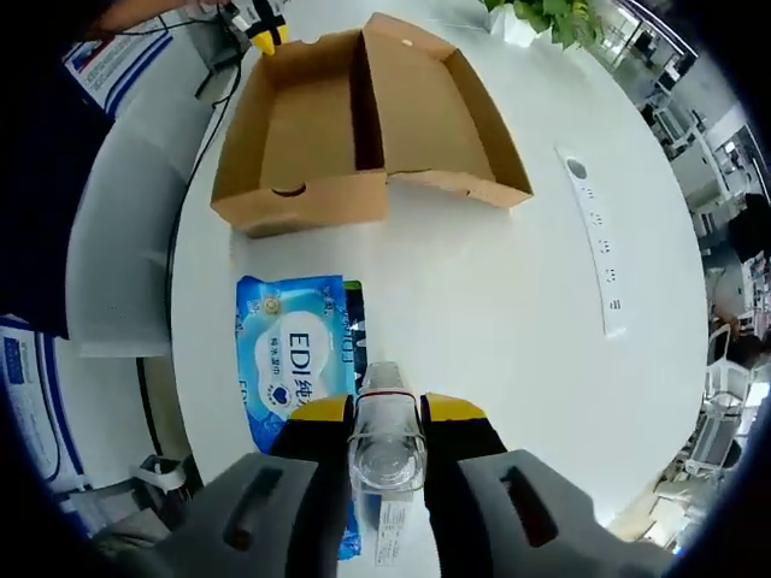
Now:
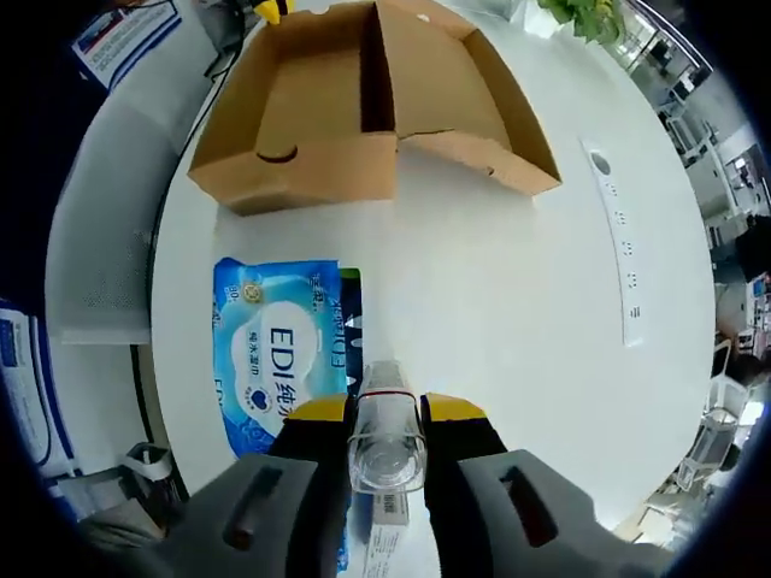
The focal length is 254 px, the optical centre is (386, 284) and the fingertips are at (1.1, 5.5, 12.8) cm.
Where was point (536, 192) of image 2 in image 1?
[512, 205]
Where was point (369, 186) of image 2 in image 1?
[365, 211]
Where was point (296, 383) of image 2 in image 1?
[313, 378]
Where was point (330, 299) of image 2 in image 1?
[338, 307]
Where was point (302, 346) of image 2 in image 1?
[317, 347]
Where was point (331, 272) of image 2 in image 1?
[337, 285]
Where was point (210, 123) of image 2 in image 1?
[221, 160]
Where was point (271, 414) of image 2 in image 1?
[291, 408]
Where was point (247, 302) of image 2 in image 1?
[267, 313]
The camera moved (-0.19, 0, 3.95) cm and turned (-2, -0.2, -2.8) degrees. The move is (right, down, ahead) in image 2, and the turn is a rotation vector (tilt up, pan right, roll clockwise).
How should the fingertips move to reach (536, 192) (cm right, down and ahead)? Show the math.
Match in image 1: (512, 205)
Lens distortion: too large to triangulate
Estimated depth ≈ 20.1 cm
Right of the camera ≈ 14.3 cm
Down from the camera ≈ -8.8 cm
Offset = (right, down, depth) − fingertips = (14.3, -8.8, 20.1) − (1.1, 5.5, 12.8) = (13.2, -14.3, 7.3) cm
Between the fingers? no
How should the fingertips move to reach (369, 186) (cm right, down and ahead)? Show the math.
Match in image 1: (365, 211)
Lens distortion: too large to triangulate
Estimated depth ≈ 19.3 cm
Right of the camera ≈ -1.4 cm
Down from the camera ≈ -7.9 cm
Offset = (right, down, depth) − fingertips = (-1.4, -7.9, 19.3) − (1.1, 5.5, 12.8) = (-2.5, -13.4, 6.5) cm
Between the fingers? no
